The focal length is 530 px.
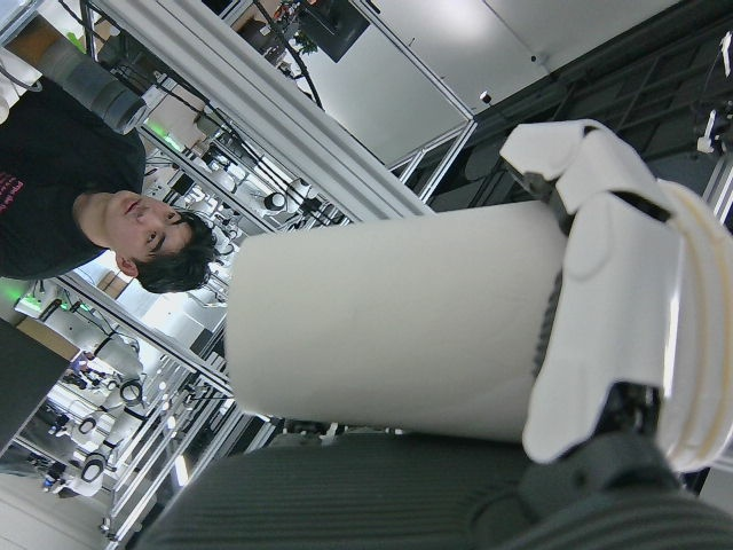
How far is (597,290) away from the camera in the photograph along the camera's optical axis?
0.084 m

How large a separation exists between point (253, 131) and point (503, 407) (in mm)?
501

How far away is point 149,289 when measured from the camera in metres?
1.191

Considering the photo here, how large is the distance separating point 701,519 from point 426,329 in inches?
2.38

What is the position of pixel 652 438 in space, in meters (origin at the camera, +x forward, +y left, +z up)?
(0.074, -0.040, -0.022)

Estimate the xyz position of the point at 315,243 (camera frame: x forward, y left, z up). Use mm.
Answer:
(135, 13, 9)

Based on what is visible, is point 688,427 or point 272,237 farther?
point 272,237

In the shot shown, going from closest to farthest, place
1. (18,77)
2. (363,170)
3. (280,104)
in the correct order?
(280,104) < (363,170) < (18,77)

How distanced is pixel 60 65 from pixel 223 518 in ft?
3.304

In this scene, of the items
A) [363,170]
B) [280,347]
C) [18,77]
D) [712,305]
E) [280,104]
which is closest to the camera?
[712,305]

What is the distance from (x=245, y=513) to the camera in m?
0.086

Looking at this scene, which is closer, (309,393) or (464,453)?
(464,453)

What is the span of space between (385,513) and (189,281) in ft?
3.827

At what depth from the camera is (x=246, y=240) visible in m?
0.144

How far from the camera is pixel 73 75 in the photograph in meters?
0.882

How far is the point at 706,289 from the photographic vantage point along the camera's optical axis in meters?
0.095

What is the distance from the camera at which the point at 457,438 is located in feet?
0.397

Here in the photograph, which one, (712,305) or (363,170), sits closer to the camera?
(712,305)

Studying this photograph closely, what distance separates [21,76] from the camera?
3.021ft

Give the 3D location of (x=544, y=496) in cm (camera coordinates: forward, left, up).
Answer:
(7.7, -2.5, -3.1)

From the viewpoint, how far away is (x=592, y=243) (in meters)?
0.088

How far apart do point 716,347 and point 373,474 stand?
0.213 feet

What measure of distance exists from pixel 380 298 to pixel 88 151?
132.2 cm
